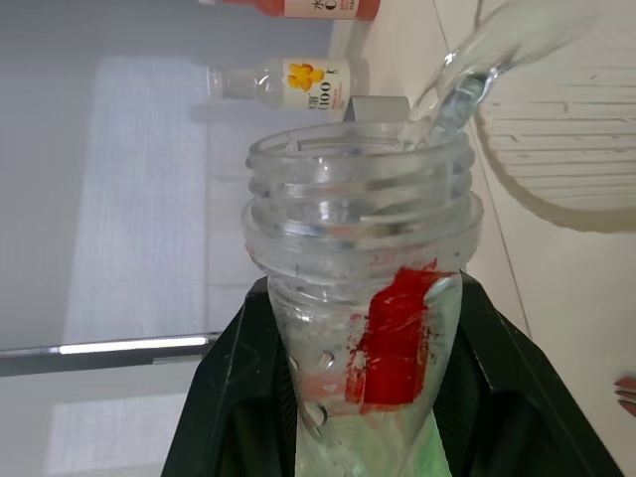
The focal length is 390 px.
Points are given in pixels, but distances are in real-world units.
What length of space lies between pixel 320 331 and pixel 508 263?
200mm

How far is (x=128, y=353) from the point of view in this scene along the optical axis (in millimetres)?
628

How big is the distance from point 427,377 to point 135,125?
79.6 centimetres

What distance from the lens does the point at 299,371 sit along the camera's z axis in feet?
0.211

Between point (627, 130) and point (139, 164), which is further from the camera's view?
point (139, 164)

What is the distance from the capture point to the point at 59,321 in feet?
2.124

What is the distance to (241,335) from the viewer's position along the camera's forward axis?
2.63 inches

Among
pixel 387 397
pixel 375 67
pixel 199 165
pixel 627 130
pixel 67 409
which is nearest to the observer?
pixel 387 397

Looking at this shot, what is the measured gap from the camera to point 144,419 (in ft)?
1.923

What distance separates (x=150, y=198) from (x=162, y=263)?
124mm

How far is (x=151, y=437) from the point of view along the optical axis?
0.579 metres

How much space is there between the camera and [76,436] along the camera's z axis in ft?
1.925

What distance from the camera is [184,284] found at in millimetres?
687

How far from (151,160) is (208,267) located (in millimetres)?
230

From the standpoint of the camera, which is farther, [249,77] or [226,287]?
[226,287]

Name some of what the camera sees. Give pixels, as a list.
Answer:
- juice bottle [368, 247]

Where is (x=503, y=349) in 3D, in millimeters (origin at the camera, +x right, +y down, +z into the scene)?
(30, 18, 62)

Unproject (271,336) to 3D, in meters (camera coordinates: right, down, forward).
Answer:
(-0.008, 0.017, 0.066)
